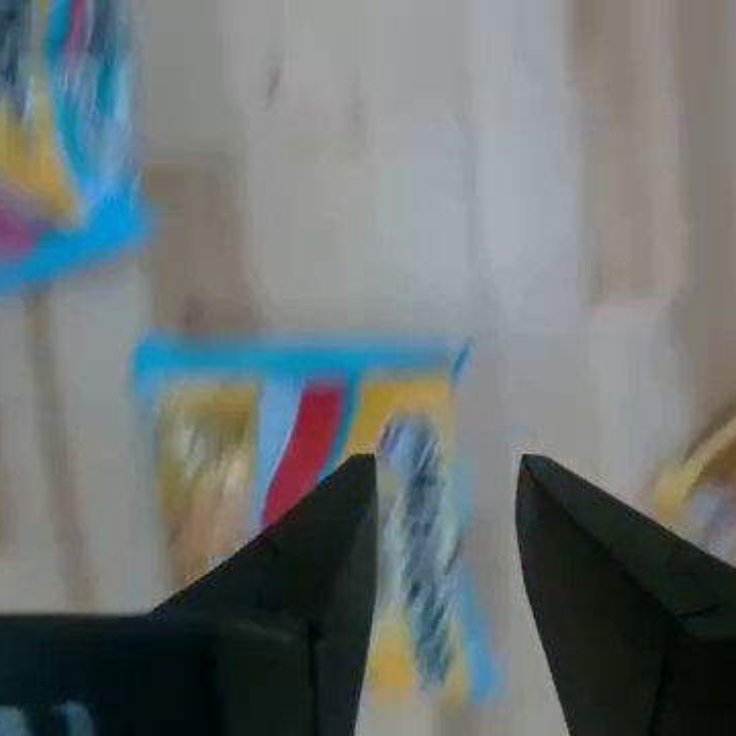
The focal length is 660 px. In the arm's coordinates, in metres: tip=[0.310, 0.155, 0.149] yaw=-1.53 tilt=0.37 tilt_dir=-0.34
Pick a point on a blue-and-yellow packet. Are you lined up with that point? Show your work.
Blue-and-yellow packet: at (307, 434)
Spot straight below the gripper: (371, 412)
Error right in the image ≈ -0.024 m
Error up in the image ≈ -0.009 m
Image right, in the arm's axes = (cos(yaw), sin(yaw)) = (cos(-1.53), sin(-1.53)) = (0.041, -0.999)
Image up, in the arm's axes = (-sin(yaw), cos(yaw)) = (0.999, 0.041)
Move = error right × image right + error up × image up = -0.024 × (0.041, -0.999) + (-0.009) × (0.999, 0.041) = (-0.010, 0.024) m
New position = tip + move = (0.310, 0.155) + (-0.010, 0.024) = (0.300, 0.179) m
Length of the move = √((-0.010)² + 0.024²) = 0.026 m
Lined up (within 0.02 m)? 0.026 ≥ 0.02, so no
